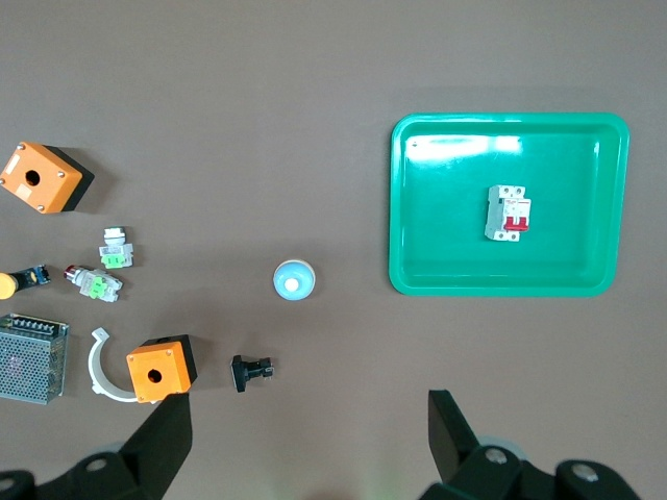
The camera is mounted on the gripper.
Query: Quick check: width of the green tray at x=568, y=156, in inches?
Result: 13.0 inches
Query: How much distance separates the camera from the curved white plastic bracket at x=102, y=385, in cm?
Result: 65.5 centimeters
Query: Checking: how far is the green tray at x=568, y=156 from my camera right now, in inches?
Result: 23.4 inches
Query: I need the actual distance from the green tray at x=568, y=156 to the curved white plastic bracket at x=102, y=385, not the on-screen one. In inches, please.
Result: 32.1 inches
